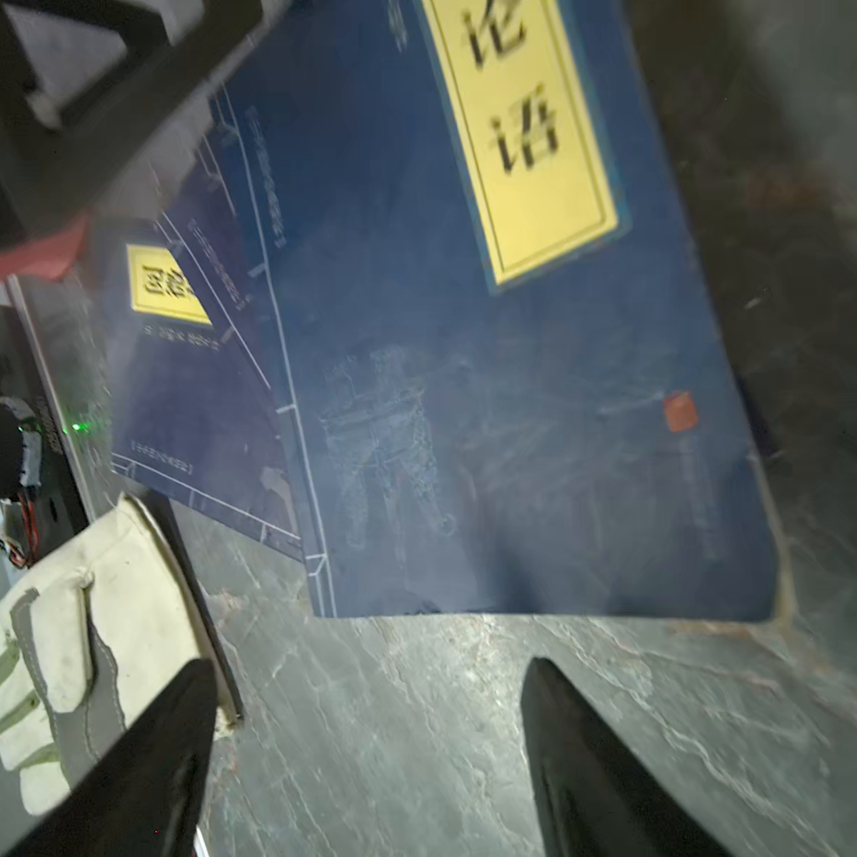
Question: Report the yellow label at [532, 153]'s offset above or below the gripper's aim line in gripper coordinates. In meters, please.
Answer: Go 0.088 meters up.

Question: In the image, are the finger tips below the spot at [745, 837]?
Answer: No.

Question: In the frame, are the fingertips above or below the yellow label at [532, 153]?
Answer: The fingertips appear below the yellow label at [532, 153] in the frame.

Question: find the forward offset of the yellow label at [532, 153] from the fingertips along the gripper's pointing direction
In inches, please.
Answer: That'd be 2.9 inches.

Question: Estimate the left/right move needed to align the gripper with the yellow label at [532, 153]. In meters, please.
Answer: 0.044 meters right, more or less.

